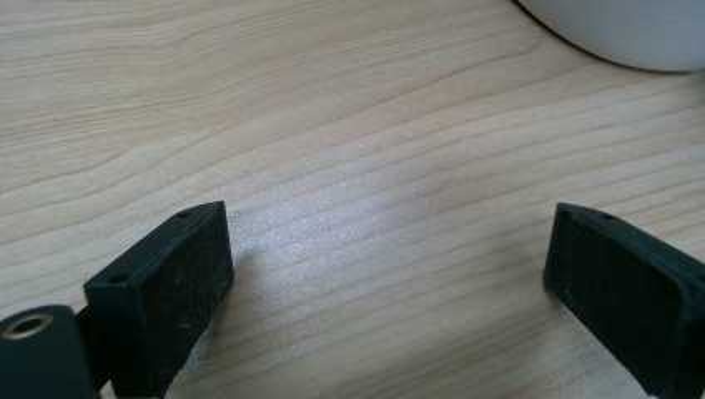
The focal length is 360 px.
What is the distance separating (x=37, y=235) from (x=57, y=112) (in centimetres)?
4.9

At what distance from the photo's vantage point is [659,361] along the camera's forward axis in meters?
0.062

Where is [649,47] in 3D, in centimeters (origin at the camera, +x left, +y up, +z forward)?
(-10.4, 5.4, 12.6)

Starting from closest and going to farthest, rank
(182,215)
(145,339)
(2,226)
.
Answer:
(145,339) → (182,215) → (2,226)

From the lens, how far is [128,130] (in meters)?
0.126

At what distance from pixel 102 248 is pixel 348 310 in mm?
76

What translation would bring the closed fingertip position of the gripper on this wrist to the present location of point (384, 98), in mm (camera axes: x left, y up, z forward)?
(-2, 44, 17)

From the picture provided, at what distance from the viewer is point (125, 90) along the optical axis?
13.5 cm

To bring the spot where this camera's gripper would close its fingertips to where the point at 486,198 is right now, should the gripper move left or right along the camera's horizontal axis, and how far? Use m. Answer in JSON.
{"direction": "right", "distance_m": 0.032}

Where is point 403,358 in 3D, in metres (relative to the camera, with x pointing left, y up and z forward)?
(-0.013, -0.040, 0.092)

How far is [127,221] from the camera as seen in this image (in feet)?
0.363

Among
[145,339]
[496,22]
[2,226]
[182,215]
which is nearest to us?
[145,339]

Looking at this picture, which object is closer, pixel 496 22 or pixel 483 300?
pixel 483 300

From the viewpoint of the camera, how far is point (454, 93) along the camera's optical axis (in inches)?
5.15

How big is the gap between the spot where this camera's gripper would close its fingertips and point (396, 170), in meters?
0.018

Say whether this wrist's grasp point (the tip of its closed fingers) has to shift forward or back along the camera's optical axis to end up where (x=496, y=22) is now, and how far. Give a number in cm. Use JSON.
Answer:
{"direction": "forward", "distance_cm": 3.4}

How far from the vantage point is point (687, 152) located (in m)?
0.118

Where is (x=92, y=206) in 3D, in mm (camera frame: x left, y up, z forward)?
(82, -2, 113)

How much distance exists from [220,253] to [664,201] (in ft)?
0.427

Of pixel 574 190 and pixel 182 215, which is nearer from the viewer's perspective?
pixel 182 215

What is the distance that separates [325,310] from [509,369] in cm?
4.9

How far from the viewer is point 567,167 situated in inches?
4.58

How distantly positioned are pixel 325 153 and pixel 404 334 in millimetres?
61

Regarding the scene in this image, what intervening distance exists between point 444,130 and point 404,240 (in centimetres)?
4.3

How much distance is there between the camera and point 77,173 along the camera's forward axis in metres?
0.119

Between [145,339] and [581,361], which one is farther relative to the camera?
[581,361]

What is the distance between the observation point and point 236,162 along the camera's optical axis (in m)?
0.119
